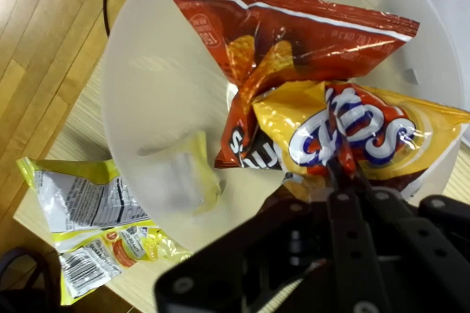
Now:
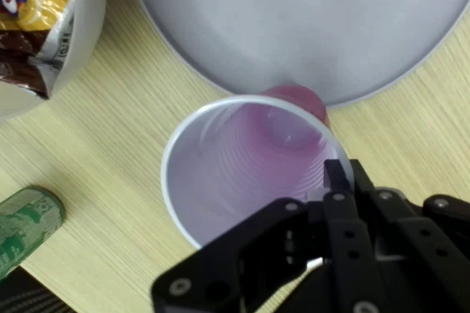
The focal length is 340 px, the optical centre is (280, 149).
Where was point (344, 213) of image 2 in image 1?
on the gripper
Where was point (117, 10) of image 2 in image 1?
hidden
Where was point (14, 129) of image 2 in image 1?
hidden
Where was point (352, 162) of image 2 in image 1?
moved
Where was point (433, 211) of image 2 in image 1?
on the gripper
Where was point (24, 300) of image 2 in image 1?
out of view
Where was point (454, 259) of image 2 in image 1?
on the gripper
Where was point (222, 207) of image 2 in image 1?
out of view
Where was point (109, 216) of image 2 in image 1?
out of view
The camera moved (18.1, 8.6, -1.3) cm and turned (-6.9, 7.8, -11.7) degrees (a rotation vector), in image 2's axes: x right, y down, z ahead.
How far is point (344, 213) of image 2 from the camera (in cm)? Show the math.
Match in image 1: it moves with the camera, so can't triangulate
Estimated depth ≈ 11.6 cm
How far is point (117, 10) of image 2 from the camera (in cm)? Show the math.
Match in image 1: hidden, so can't triangulate
Estimated depth ≈ 28.4 cm
